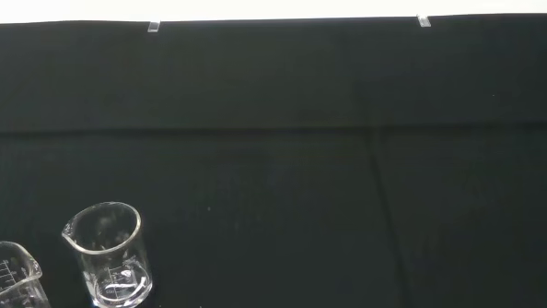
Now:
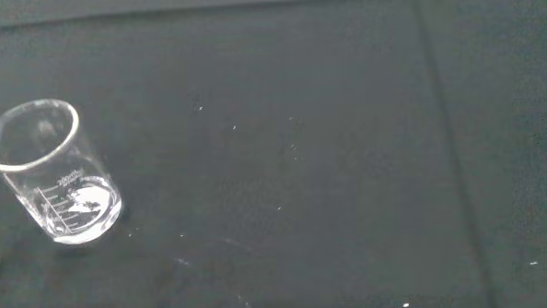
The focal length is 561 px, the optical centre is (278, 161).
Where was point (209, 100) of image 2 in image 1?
[215, 203]
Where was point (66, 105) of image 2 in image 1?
[131, 207]
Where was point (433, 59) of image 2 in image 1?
[382, 183]
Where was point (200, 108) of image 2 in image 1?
[208, 209]
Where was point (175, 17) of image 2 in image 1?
[184, 134]
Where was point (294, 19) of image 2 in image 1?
[278, 143]
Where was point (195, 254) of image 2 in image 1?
out of view
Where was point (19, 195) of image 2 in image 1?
[86, 272]
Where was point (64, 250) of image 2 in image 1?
out of view
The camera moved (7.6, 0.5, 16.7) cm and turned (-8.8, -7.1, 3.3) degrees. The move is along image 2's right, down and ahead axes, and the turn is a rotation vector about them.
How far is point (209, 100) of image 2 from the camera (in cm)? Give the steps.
Same point in image 1: (215, 203)
Lens distortion: small
Without the rotation = (215, 203) rotated by (8.8, 7.1, -3.3) degrees = (285, 118)
Disparity in x = 285 − 209 = 76 px
Pixels from centre = 285 − 278 = 7 px
Depth = (focal length × move right − pixels from centre × move ahead) ÷ disparity = (561 × 7.6 − 7 × 16.7) ÷ 76 = (4263.6 − 116.9) ÷ 76 = 4146.7 ÷ 76 = 54.6 cm
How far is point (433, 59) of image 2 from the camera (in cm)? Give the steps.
Same point in image 1: (382, 183)
Lens distortion: small
Without the rotation = (382, 183) rotated by (8.8, 7.1, -3.3) degrees = (456, 87)
Disparity in y = 87 − 59 = 28 px
Pixels from centre = 87 − 161 = -74 px
Depth = (focal length × move down − pixels from centre × move ahead) ÷ disparity = (561 × 0.5 − (-74) × 16.7) ÷ 28 = (280.5 − (-1235.8)) ÷ 28 = 1516.3 ÷ 28 = 54.2 cm
